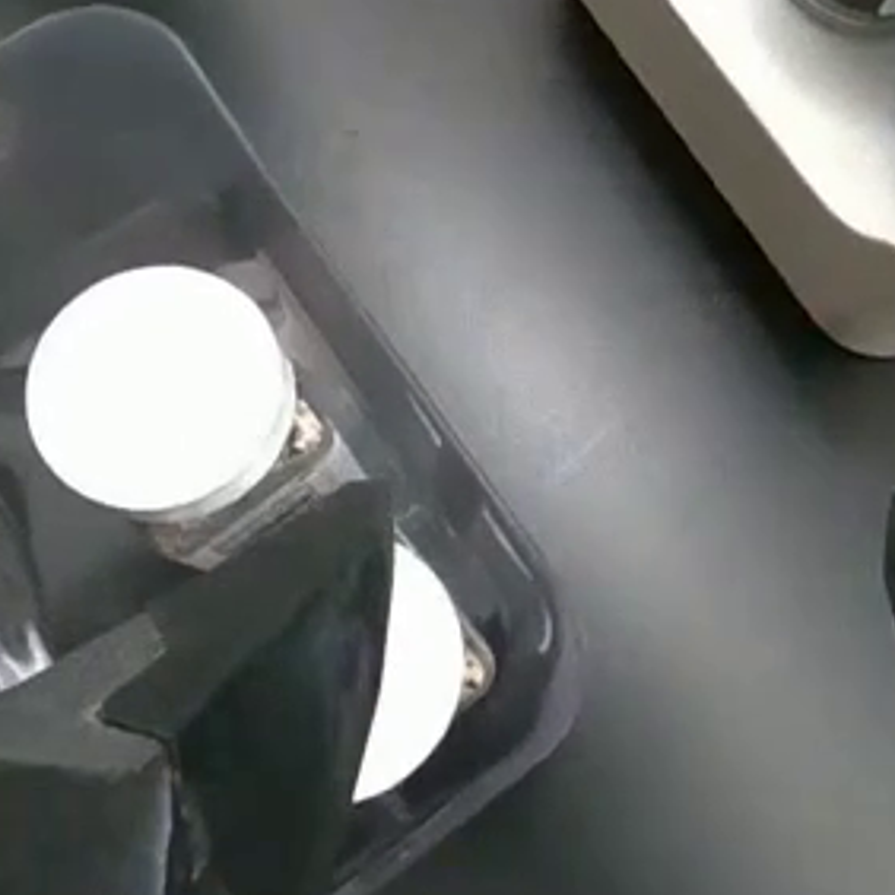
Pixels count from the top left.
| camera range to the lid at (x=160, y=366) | 18.3 centimetres |
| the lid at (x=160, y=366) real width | 4.7 centimetres |
